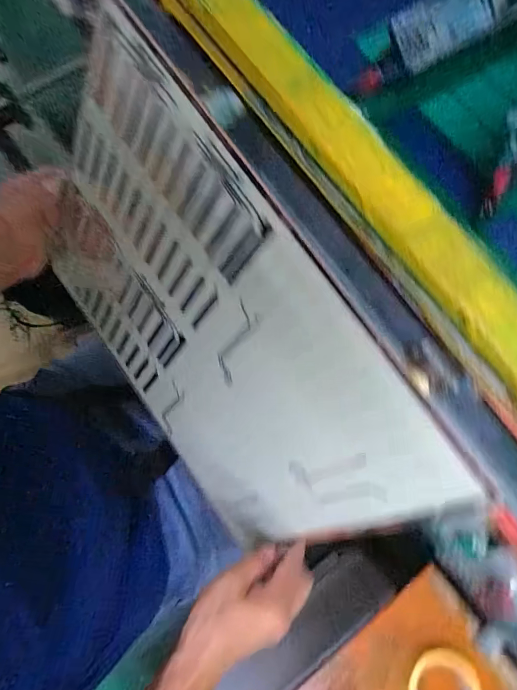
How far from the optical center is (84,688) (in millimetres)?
416

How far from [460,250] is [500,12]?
8.66 inches

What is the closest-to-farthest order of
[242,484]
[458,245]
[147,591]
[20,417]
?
[458,245]
[242,484]
[147,591]
[20,417]

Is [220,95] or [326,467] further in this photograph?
[220,95]

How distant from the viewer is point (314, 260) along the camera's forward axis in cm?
25.3

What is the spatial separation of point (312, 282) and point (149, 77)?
0.19 metres

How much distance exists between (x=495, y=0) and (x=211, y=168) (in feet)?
0.83

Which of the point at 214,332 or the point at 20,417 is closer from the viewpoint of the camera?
the point at 214,332

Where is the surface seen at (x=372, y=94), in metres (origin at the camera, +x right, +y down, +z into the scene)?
(0.103, -0.225, 0.366)

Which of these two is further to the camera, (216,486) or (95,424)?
(95,424)

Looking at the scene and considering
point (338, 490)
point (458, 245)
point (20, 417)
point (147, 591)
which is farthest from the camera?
point (20, 417)

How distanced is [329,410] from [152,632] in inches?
14.43

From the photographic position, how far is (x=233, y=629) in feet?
1.08

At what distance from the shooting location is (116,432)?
56.0 cm

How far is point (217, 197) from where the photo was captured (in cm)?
29.0

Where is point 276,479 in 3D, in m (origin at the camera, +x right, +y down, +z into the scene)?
(0.016, 0.127, 0.371)

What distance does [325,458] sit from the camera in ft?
1.07

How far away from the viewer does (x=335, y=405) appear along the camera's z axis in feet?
0.98

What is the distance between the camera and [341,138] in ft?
0.95

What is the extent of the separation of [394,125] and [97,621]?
636 millimetres

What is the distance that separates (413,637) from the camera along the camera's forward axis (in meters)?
0.56

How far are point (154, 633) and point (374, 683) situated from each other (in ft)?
1.09

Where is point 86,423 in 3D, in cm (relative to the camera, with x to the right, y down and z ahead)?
(-24.3, 11.2, 56.0)
